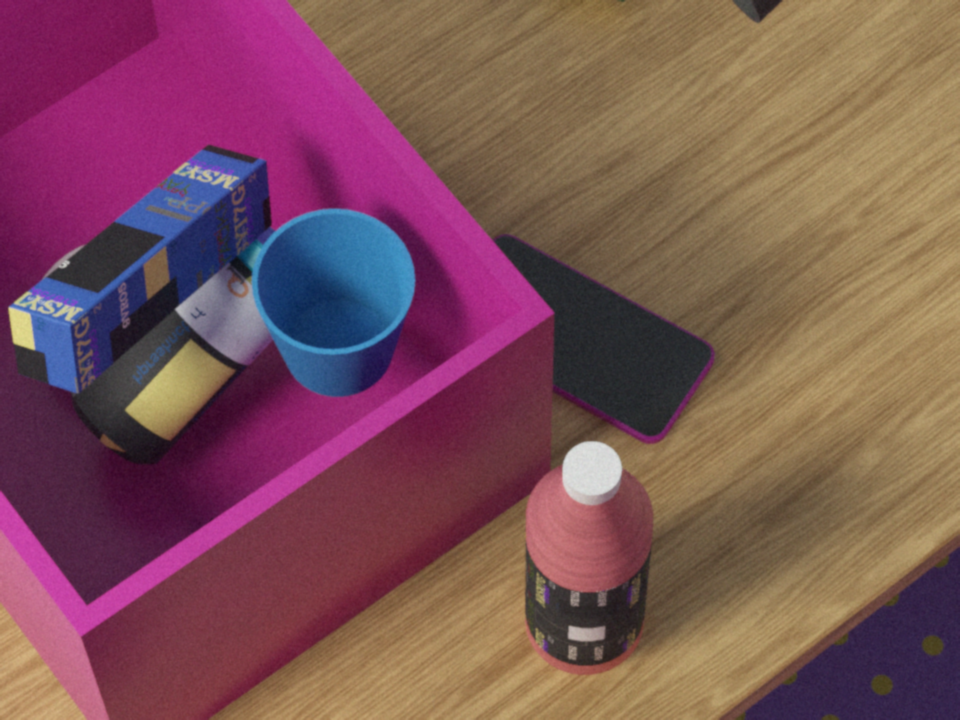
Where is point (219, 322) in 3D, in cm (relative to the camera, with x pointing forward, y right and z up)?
(180.3, -14.6, 2.1)

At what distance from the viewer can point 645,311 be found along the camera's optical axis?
192.6cm

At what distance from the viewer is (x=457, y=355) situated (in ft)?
5.510

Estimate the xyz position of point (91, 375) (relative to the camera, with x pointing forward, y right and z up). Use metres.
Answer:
(1.680, -0.203, -0.008)

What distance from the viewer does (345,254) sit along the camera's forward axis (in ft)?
5.875

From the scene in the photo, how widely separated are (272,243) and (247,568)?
0.609ft

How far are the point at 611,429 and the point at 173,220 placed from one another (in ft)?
1.048

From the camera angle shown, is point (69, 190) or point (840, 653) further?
point (840, 653)

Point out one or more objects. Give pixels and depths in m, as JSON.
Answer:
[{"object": "cup", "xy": [334, 298], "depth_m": 1.825}, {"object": "bottle", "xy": [587, 562], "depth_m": 1.693}]

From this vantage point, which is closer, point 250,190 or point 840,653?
point 250,190

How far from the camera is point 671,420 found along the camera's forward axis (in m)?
1.895

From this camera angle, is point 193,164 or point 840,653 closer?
point 193,164

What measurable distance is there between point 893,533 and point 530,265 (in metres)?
0.272

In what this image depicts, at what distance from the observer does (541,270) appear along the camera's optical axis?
6.361 feet

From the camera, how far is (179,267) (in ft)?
5.671

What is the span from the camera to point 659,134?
6.523ft

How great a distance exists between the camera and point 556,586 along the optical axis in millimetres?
1725

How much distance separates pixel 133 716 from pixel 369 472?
7.64 inches
